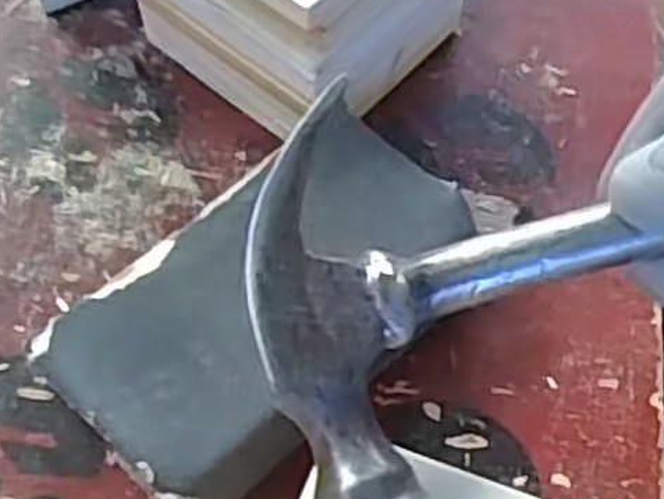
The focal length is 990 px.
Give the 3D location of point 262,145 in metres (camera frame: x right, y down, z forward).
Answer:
(-0.026, -0.039, 0.389)

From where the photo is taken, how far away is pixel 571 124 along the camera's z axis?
39.1cm

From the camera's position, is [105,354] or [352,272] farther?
[105,354]

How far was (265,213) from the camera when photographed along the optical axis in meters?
0.222

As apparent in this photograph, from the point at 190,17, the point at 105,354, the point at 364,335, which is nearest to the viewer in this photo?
the point at 364,335

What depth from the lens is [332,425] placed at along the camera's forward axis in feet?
0.708

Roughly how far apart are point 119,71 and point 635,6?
0.214m

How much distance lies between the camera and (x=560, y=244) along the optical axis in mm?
234

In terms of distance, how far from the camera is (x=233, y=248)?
12.72 inches

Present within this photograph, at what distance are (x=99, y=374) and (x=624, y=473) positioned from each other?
172 millimetres

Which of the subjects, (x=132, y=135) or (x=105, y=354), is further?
(x=132, y=135)

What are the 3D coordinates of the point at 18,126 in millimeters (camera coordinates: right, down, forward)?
(-119, -46, 390)

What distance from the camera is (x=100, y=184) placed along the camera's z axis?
37.8cm

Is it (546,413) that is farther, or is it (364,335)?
(546,413)

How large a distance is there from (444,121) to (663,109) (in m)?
0.158

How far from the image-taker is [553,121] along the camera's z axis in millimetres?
393

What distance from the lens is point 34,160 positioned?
1.251 ft

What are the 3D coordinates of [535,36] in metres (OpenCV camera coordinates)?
(0.084, -0.087, 0.417)

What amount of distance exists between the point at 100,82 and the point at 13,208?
0.209 feet

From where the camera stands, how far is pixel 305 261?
0.222m

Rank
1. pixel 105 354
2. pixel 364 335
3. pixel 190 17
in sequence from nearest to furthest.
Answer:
pixel 364 335, pixel 105 354, pixel 190 17

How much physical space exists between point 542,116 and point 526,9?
56 millimetres

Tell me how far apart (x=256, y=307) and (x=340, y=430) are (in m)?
0.033
